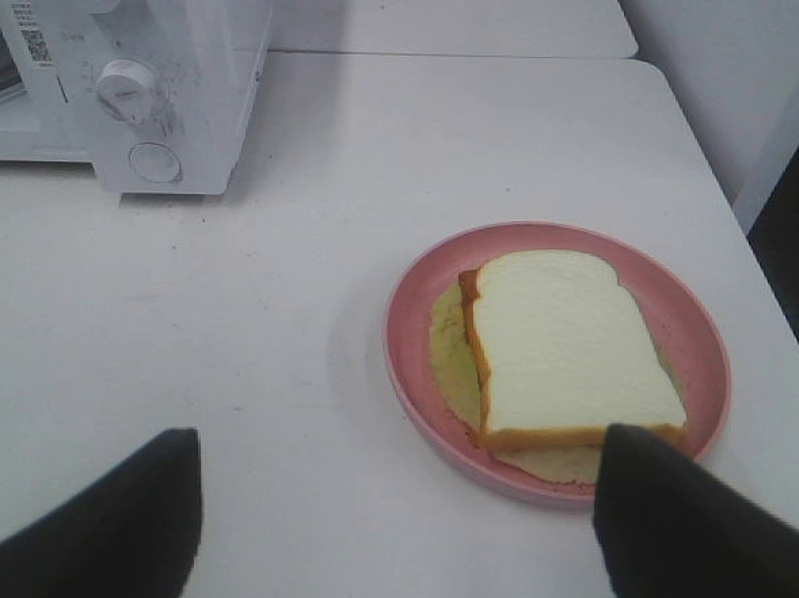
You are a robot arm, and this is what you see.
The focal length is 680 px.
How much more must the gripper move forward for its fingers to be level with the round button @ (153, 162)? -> 15.7 inches
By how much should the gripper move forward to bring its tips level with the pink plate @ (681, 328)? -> 12.0 inches
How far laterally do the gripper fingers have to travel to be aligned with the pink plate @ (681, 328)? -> right 7.5 inches
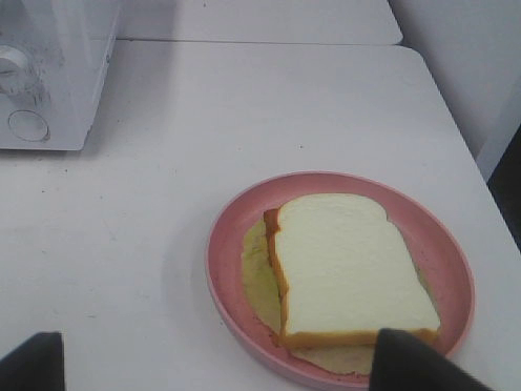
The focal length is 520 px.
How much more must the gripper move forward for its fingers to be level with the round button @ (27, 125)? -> 15.7 inches
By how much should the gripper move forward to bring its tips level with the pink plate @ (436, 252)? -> 12.0 inches
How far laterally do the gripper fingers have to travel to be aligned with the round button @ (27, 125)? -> left 6.7 inches
